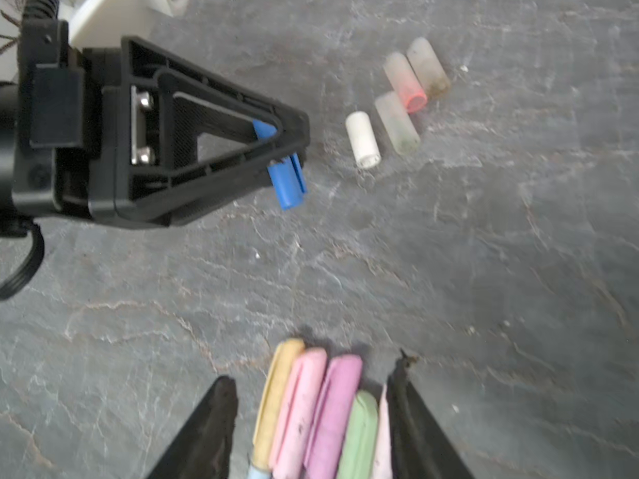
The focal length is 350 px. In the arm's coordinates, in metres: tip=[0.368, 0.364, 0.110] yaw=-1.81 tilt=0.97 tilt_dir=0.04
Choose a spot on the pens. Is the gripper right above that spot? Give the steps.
Pens: pixel (329, 408)
Going straight down, the gripper lands at: (372, 392)
Offset right in the image ≈ -0.021 m
Offset up in the image ≈ -0.007 m
Image right, in the arm's axes = (cos(yaw), sin(yaw)) = (cos(-1.81), sin(-1.81)) = (-0.237, -0.972)
Image up, in the arm's axes = (-sin(yaw), cos(yaw)) = (0.972, -0.237)
Move = offset right × image right + offset up × image up = -0.021 × (-0.237, -0.972) + (-0.007) × (0.972, -0.237) = (-0.002, 0.022) m
Goal = tip + move = (0.368, 0.364) + (-0.002, 0.022) = (0.366, 0.386) m
Distance to move = √((-0.002)² + 0.022²) = 0.022 m
Lined up (within 0.02 m)? 0.022 ≥ 0.02, so no
